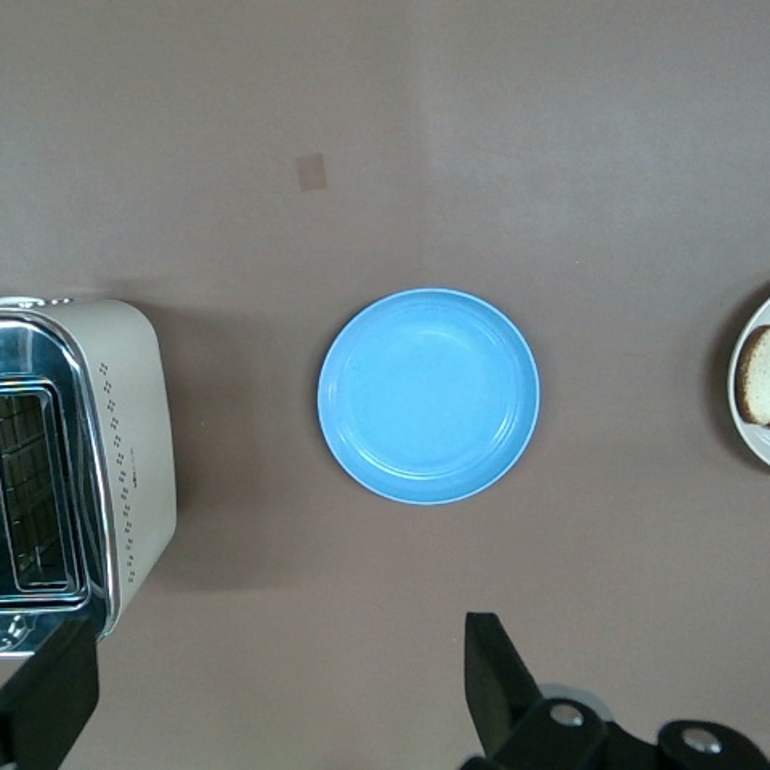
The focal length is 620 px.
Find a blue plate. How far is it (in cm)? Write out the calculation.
Pixel: (427, 377)
Opposite edges: (318, 396), (538, 396)
Apparent size = 538 - 318 = 220 px
Real size ≈ 19.8 cm
Depth = focal length * real size / apparent size = 620 * 19.8 / 220 = 55.8 cm
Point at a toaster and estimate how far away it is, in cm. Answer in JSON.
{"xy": [53, 384], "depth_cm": 40.1}
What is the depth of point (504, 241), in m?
0.555
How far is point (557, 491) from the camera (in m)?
0.597
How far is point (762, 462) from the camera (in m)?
0.587
